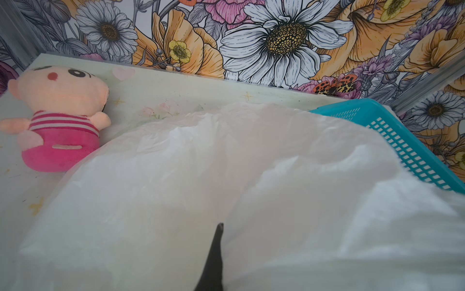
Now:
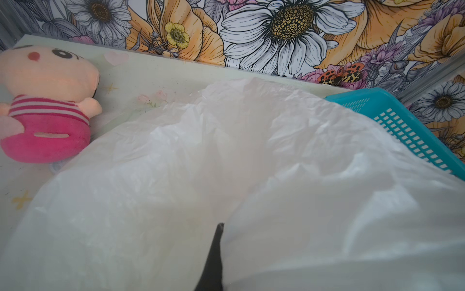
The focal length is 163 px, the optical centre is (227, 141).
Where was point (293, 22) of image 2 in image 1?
[288, 38]
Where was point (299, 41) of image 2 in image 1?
[294, 55]
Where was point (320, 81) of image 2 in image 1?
[316, 92]
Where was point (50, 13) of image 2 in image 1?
[64, 34]
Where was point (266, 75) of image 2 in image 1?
[264, 87]
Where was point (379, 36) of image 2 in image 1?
[369, 50]
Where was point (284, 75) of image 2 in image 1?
[281, 86]
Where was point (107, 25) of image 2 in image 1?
[116, 44]
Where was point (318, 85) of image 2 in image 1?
[313, 95]
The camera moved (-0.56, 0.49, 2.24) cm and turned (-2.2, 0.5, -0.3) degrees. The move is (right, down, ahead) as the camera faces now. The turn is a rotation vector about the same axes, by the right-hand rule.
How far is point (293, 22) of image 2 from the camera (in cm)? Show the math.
Same point in image 1: (288, 38)
Lens distortion: small, but non-square pixels can throw off triangulation
Depth by eye ~ 40.7 cm
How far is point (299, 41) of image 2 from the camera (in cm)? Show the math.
Same point in image 1: (294, 55)
Lens distortion: small, but non-square pixels can throw off triangulation
Depth by eye ~ 44.7 cm
